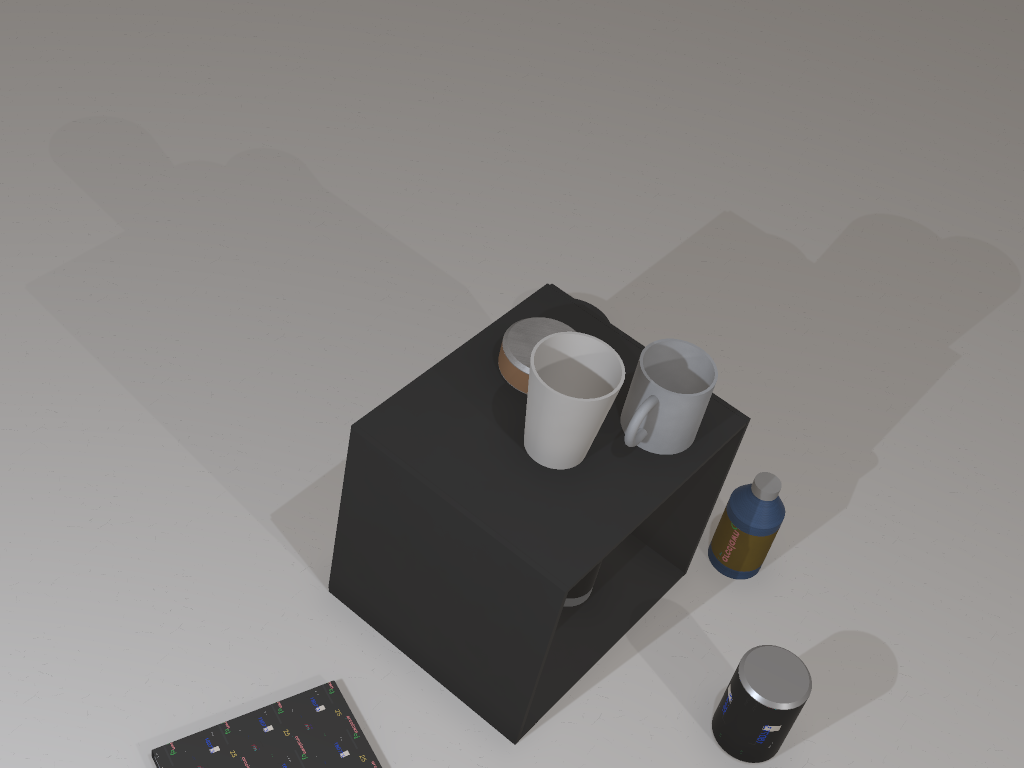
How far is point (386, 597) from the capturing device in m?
1.548

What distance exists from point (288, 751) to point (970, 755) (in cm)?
71.0

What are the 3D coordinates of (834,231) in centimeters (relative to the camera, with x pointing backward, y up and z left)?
(-219.2, 21.7, -45.9)

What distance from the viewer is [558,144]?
7.294ft

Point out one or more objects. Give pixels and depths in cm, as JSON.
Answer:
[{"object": "bottle", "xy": [747, 528], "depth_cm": 166.2}, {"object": "cup", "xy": [561, 416], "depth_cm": 137.9}]

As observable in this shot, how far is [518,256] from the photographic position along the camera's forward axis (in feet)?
6.689

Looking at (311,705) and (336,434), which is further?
(336,434)

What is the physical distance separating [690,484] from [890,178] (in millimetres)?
877

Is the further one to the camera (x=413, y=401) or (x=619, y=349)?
(x=619, y=349)

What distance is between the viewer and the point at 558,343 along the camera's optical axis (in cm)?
141.8

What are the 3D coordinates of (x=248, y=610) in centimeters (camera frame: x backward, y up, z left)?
(-158.5, -23.3, 27.1)

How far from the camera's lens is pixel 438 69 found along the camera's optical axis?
230.1 centimetres

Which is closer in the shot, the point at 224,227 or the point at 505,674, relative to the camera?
the point at 505,674

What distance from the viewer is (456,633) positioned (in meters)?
1.496

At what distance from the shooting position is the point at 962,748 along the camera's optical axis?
1618 mm

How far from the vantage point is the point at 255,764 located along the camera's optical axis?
1452 mm

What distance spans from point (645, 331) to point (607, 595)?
435 mm

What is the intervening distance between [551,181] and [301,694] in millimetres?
915
